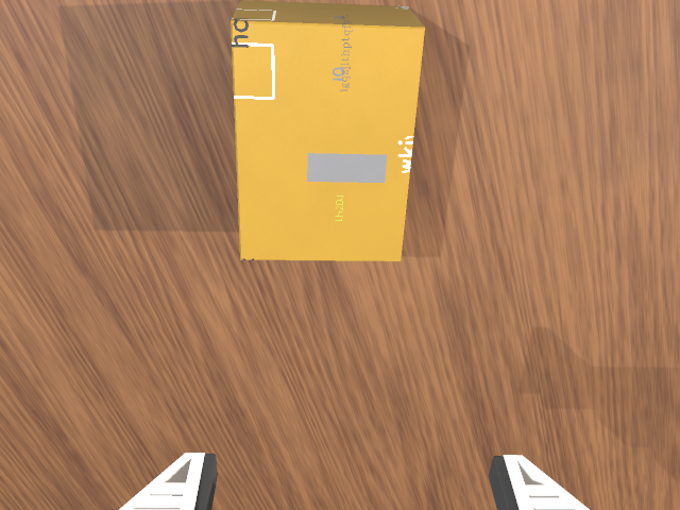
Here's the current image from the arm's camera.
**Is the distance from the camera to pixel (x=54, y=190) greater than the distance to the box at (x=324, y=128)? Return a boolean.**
true

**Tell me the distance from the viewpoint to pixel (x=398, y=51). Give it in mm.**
296

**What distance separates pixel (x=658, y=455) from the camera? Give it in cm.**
52.3

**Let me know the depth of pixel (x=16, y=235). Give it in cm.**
39.5

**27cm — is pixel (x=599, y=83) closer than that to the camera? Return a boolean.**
false

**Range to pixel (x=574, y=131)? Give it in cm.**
38.0

